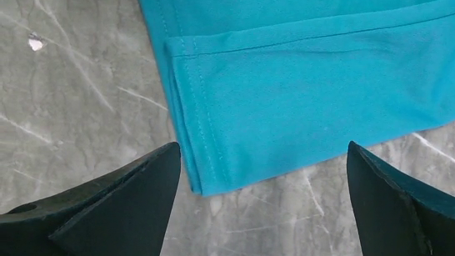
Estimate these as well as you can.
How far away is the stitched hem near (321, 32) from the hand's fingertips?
9.8 centimetres
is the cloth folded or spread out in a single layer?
folded over
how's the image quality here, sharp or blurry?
a bit soft, but clear enough
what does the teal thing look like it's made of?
woven fabric, maybe cotton
